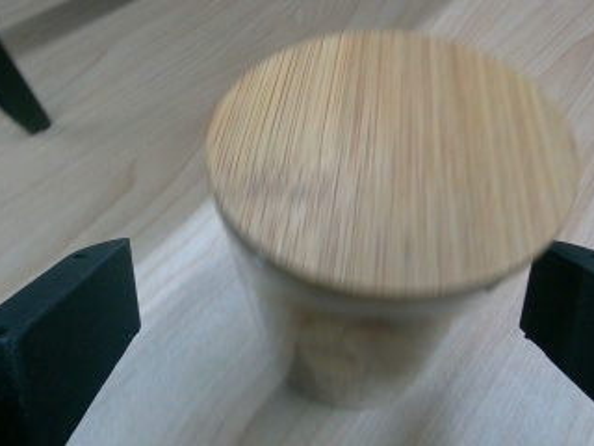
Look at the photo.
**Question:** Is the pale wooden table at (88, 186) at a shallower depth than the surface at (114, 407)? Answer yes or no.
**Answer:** No.

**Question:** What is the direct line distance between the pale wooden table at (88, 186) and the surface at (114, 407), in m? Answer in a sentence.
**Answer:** The distance of the pale wooden table at (88, 186) from the surface at (114, 407) is about 0.120 m.

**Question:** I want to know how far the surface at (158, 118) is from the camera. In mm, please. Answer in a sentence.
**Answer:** In camera coordinates, the surface at (158, 118) has a depth of 251 mm.

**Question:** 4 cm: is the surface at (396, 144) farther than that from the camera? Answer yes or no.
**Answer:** Yes.

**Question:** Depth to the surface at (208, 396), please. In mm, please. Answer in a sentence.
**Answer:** Seen from the camera, the surface at (208, 396) lies at a depth of 160 mm.

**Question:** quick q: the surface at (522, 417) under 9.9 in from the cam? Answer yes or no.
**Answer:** Yes.

